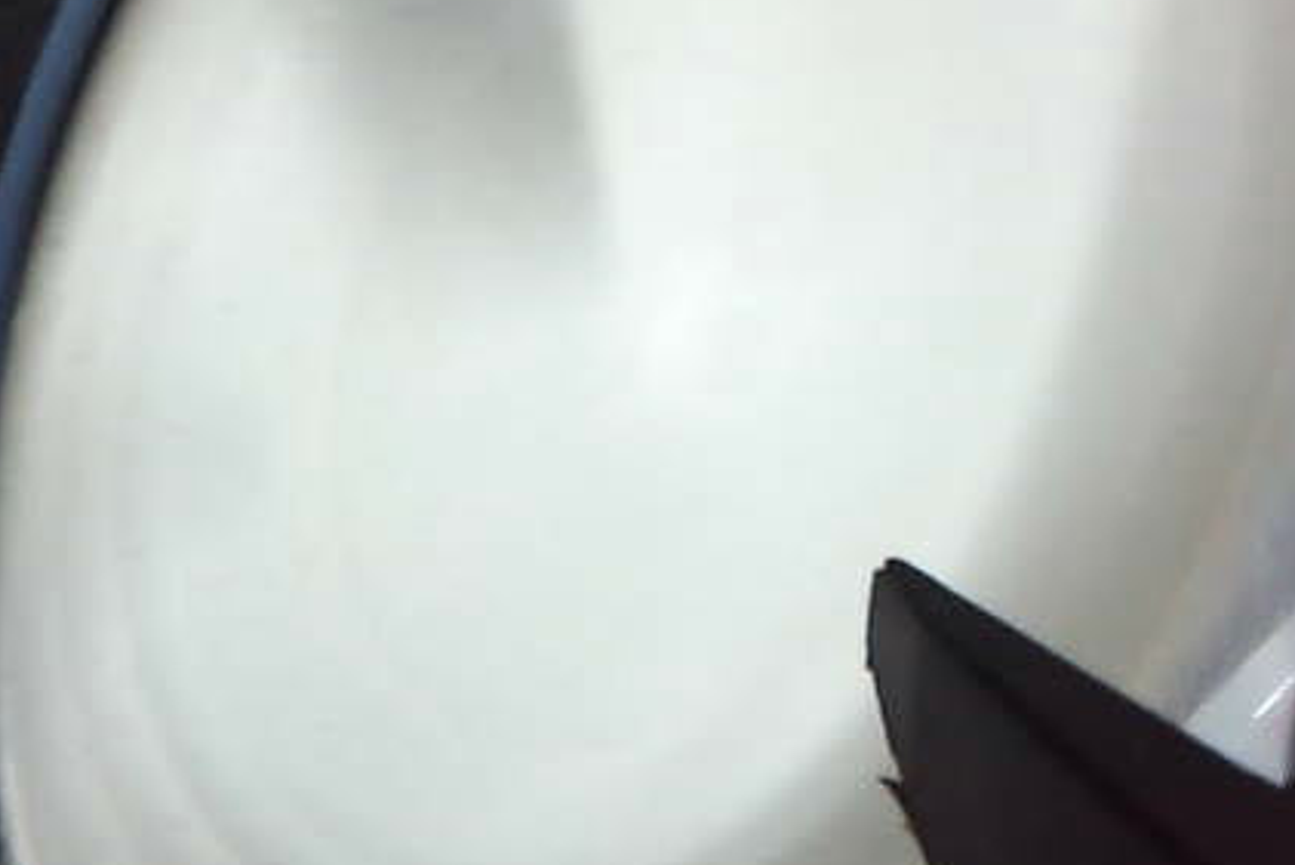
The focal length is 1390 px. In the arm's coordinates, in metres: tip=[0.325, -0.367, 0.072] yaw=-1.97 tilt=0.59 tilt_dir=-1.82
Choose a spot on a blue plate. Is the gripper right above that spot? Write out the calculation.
Blue plate: at (50, 87)
Spot straight below the gripper: (314, 489)
Error right in the image ~ -0.020 m
Error up in the image ~ 0.043 m
Image right, in the arm's axes = (cos(yaw), sin(yaw)) = (cos(-1.97), sin(-1.97)) = (-0.389, -0.921)
Image up, in the arm's axes = (-sin(yaw), cos(yaw)) = (0.921, -0.389)
Move = error right * image right + error up * image up = -0.020 * (-0.389, -0.921) + 0.043 * (0.921, -0.389) = (0.047, 0.002) m
Goal = tip + move = (0.325, -0.367) + (0.047, 0.002) = (0.372, -0.365) m
Length of the move = sqrt(0.047**2 + 0.002**2) = 0.047 m
Lined up (within 0.02 m)? 0.047 >= 0.02, so no
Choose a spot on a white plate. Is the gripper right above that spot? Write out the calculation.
White plate: at (684, 306)
Spot straight below the gripper: (314, 489)
Error right in the image ~ 0.054 m
Error up in the image ~ 0.011 m
Image right, in the arm's axes = (cos(yaw), sin(yaw)) = (cos(-1.97), sin(-1.97)) = (-0.389, -0.921)
Image up, in the arm's axes = (-sin(yaw), cos(yaw)) = (0.921, -0.389)
Move = error right * image right + error up * image up = 0.054 * (-0.389, -0.921) + 0.011 * (0.921, -0.389) = (-0.011, -0.054) m
Goal = tip + move = (0.325, -0.367) + (-0.011, -0.054) = (0.314, -0.421) m
Length of the move = sqrt((-0.011)**2 + (-0.054)**2) = 0.055 m
Lined up (within 0.02 m)? 0.055 >= 0.02, so no
